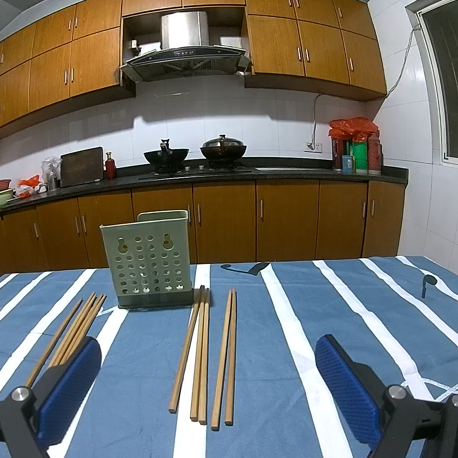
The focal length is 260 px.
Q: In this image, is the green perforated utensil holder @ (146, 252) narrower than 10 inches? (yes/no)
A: Yes
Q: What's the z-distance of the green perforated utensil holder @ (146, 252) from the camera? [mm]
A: 375 millimetres
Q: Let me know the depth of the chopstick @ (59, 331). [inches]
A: 13.3 inches
